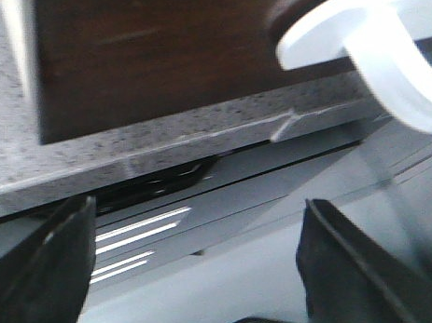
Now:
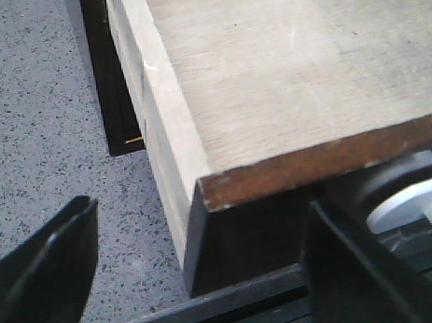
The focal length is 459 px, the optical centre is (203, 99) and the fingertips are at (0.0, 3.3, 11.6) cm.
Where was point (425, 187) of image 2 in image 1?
[354, 1]
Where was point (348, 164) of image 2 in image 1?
out of view
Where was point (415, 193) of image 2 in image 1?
[342, 8]
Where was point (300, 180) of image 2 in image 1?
out of view
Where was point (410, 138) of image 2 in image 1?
out of view
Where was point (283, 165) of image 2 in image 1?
out of view
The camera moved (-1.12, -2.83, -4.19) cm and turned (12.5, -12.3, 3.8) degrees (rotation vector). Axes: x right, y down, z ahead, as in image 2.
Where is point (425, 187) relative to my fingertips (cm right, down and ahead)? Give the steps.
In image 1: (354, 1)
Lens distortion: small
Corrected for the turn = (354, 1) rotated by (-12.5, 12.3, -3.8) degrees = (464, 84)
Parallax in y = 84 - 187 = -103 px
Pixels from centre = 84 - 99 = -15 px
Depth = (focal length * move down - pixels from centre * move ahead) / parallax = (459 * (-2.83) - (-15) * (-4.19)) / (-103) = (-1298.97 - 62.85) / (-103) = -1361.82 / (-103) = 13.2 cm
Right of the camera = (x - centre x) * depth / focal length = (425 - 203) * 13.2 / 459 = 6.4 cm
Down from the camera = (y - centre y) * depth / focal length = (187 - 99) * 13.2 / 459 = 2.5 cm
Offset = (right, down, depth) - fingertips = (6.4, 2.5, 13.2) - (0.0, 3.3, 11.6) = (6.4, -0.8, 1.6) cm
Would closing now pinch that exact spot? no
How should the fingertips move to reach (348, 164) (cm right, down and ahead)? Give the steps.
In image 1: out of view, so can't triangulate
Estimated depth ~ 11.3 cm
Right of the camera = (x - centre x) * depth / focal length = (348 - 203) * 11.3 / 459 = 3.6 cm
Down from the camera = (y - centre y) * depth / focal length = (164 - 99) * 11.3 / 459 = 1.6 cm
Offset = (right, down, depth) - fingertips = (3.6, 1.6, 11.3) - (0.0, 3.3, 11.6) = (3.6, -1.7, -0.3) cm
Would closing now pinch that exact spot? no
